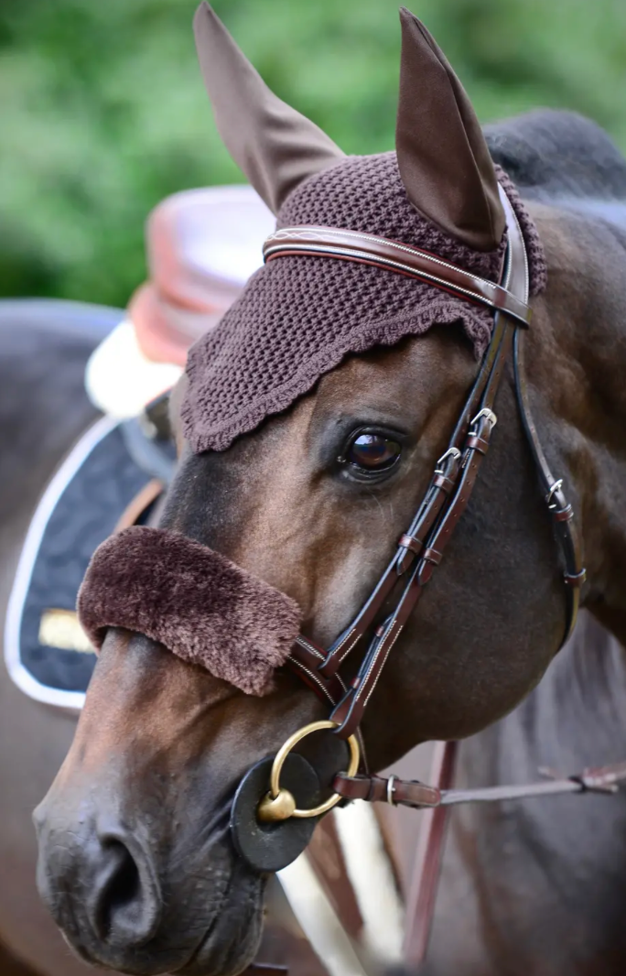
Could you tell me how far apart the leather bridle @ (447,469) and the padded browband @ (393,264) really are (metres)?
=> 0.17
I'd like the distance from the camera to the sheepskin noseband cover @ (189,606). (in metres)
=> 1.21
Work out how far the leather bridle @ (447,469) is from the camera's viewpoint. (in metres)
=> 1.28
